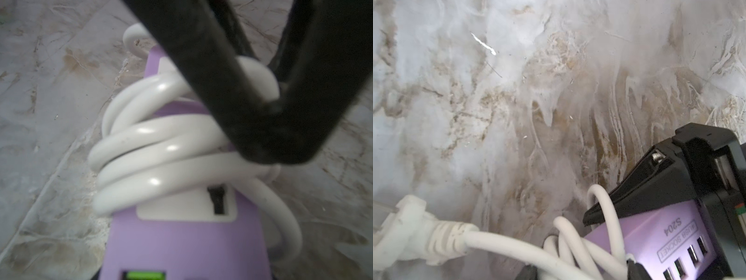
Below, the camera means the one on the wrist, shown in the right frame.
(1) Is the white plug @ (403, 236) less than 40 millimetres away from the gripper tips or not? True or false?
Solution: False.
